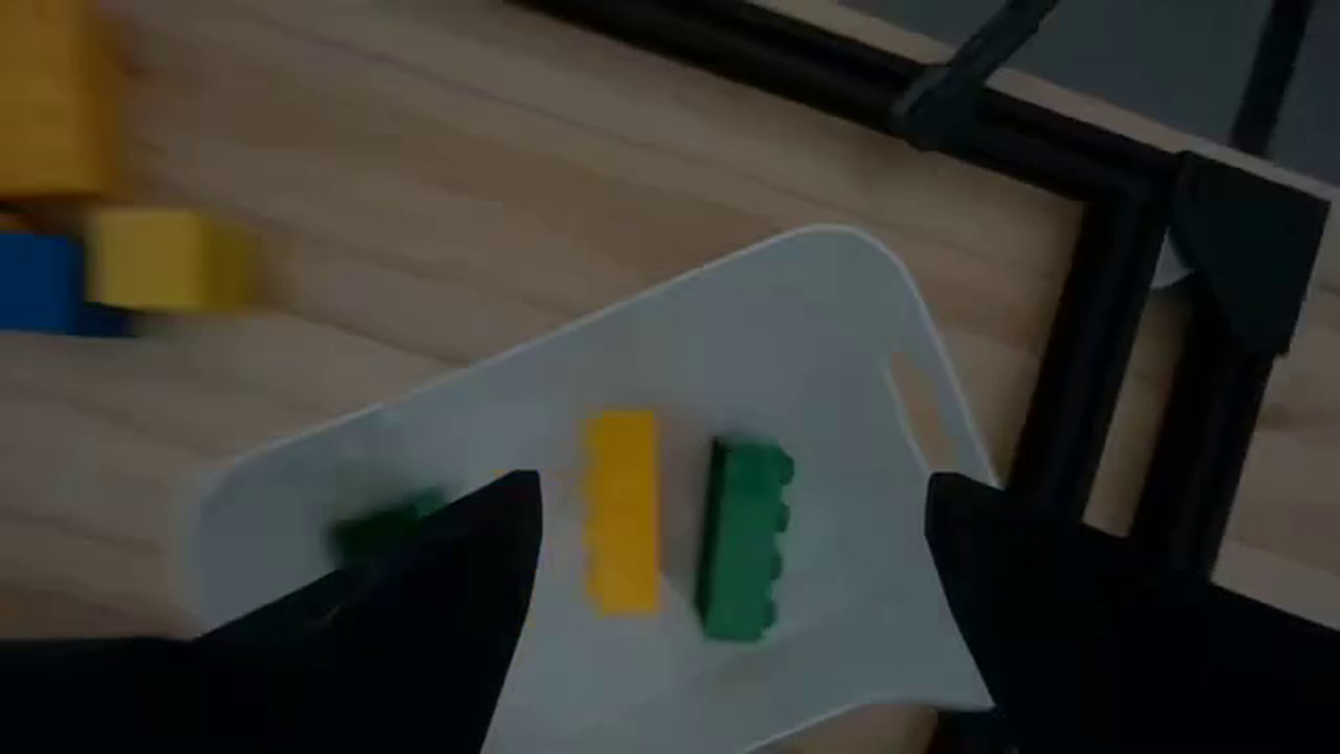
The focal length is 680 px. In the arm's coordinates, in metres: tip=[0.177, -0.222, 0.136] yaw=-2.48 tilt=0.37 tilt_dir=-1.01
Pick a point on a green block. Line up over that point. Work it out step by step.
Green block: pixel (750, 463)
Where the gripper would land: (691, 434)
Error right in the picture ≈ 0.017 m
Error up in the picture ≈ -0.009 m
Picture right, in the arm's axes = (cos(yaw), sin(yaw)) = (cos(-2.48), sin(-2.48)) = (-0.789, -0.614)
Picture up, in the arm's axes = (-sin(yaw), cos(yaw)) = (0.614, -0.789)
Move = error right × picture right + error up × picture up = 0.017 × (-0.789, -0.614) + (-0.009) × (0.614, -0.789) = (-0.019, -0.003) m
New position = tip + move = (0.177, -0.222) + (-0.019, -0.003) = (0.158, -0.225) m
Length of the move = √((-0.019)² + (-0.003)²) = 0.019 m
Lined up already (within 0.02 m)? 0.019 < 0.02, so yes
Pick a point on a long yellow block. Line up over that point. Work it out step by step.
Long yellow block: pixel (57, 65)
Where the gripper would land: (691, 434)
Error right in the picture ≈ -0.202 m
Error up in the picture ≈ 0.118 m
Picture right, in the arm's axes = (cos(yaw), sin(yaw)) = (cos(-2.48), sin(-2.48)) = (-0.789, -0.614)
Picture up, in the arm's axes = (-sin(yaw), cos(yaw)) = (0.614, -0.789)
Move = error right × picture right + error up × picture up = -0.202 × (-0.789, -0.614) + 0.118 × (0.614, -0.789) = (0.232, 0.031) m
New position = tip + move = (0.177, -0.222) + (0.232, 0.031) = (0.409, -0.191) m
Length of the move = √(0.232² + 0.031²) = 0.234 m
Lined up already (within 0.02 m)? 0.234 ≥ 0.02, so no
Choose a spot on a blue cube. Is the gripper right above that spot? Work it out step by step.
Blue cube: pixel (45, 306)
Where the gripper would land: (691, 434)
Error right in the picture ≈ -0.201 m
Error up in the picture ≈ 0.041 m
Picture right, in the arm's axes = (cos(yaw), sin(yaw)) = (cos(-2.48), sin(-2.48)) = (-0.789, -0.614)
Picture up, in the arm's axes = (-sin(yaw), cos(yaw)) = (0.614, -0.789)
Move = error right × picture right + error up × picture up = -0.201 × (-0.789, -0.614) + 0.041 × (0.614, -0.789) = (0.184, 0.091) m
New position = tip + move = (0.177, -0.222) + (0.184, 0.091) = (0.361, -0.131) m
Length of the move = √(0.184² + 0.091²) = 0.205 m
Lined up (within 0.02 m)? 0.205 ≥ 0.02, so no
